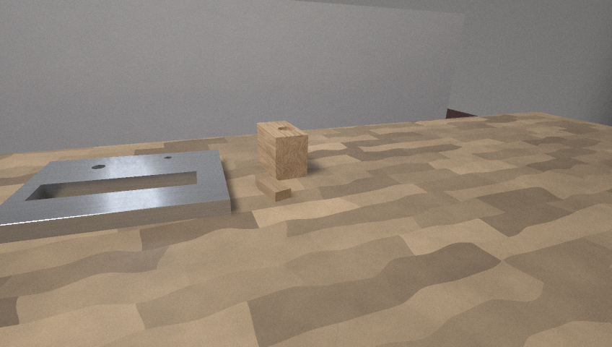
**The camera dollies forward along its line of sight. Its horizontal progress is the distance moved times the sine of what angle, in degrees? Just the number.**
68

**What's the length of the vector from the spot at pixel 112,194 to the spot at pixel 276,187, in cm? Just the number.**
15.9

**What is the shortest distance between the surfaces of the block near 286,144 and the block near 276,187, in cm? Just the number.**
1.2

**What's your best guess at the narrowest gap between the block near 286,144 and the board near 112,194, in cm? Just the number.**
5.3

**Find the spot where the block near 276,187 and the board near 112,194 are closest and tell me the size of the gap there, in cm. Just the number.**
3.5

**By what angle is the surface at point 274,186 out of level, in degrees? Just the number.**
1

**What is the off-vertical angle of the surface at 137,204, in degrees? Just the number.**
90

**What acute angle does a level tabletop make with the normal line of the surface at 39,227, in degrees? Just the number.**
0

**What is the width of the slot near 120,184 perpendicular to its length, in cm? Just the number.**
3.8

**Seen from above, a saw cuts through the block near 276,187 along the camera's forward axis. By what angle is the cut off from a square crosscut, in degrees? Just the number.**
54

